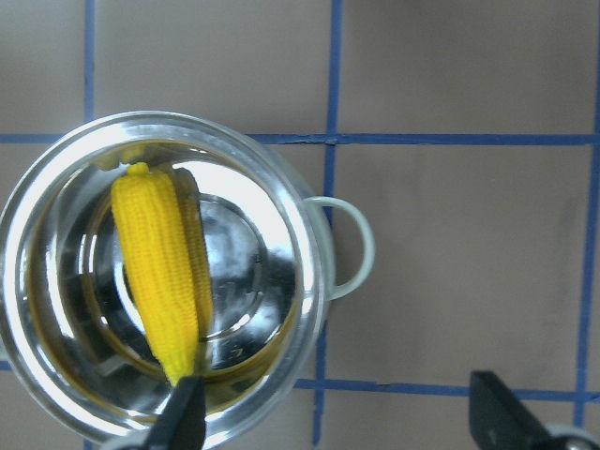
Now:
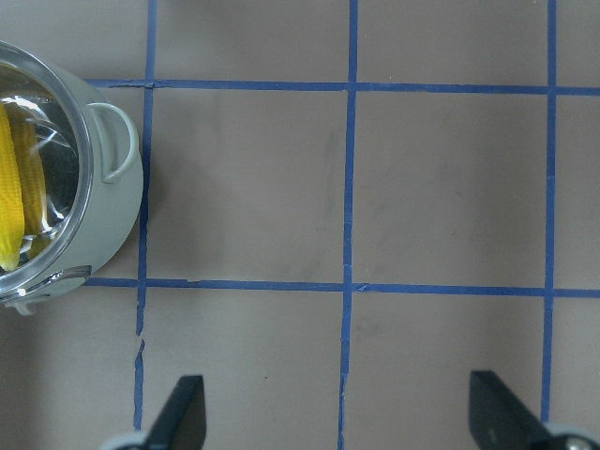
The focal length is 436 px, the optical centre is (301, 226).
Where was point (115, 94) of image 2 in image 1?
[289, 152]
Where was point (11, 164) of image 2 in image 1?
[185, 259]
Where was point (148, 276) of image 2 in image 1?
[328, 376]
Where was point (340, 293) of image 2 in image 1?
[570, 404]
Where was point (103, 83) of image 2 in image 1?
[272, 138]
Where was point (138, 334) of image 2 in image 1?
[314, 444]
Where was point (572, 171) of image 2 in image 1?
out of view
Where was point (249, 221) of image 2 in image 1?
[456, 313]
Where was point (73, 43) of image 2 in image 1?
[234, 87]
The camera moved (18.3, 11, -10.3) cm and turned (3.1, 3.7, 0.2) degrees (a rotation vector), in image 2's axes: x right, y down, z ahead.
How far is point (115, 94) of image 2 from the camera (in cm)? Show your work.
In image 1: (289, 152)
Lens distortion: small
Corrected for the turn = (289, 152) rotated by (-3.1, -3.7, -0.2) degrees = (261, 176)
Disparity in x = 261 - 115 = 146 px
Pixels from centre = 261 - 301 = -40 px
Depth = (focal length * move right - pixels from centre * move ahead) / disparity = (436 * 18.3 - (-40) * (-10.3)) / 146 = (7978.8 - 412) / 146 = 7566.8 / 146 = 51.8 cm
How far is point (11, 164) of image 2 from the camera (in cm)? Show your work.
In image 1: (185, 259)
Lens distortion: small
Corrected for the turn = (185, 259) rotated by (-3.1, -3.7, -0.2) degrees = (154, 284)
Disparity in x = 154 - 11 = 143 px
Pixels from centre = 154 - 301 = -147 px
Depth = (focal length * move right - pixels from centre * move ahead) / disparity = (436 * 18.3 - (-147) * (-10.3)) / 143 = (7978.8 - 1514.1) / 143 = 6464.7 / 143 = 45.2 cm
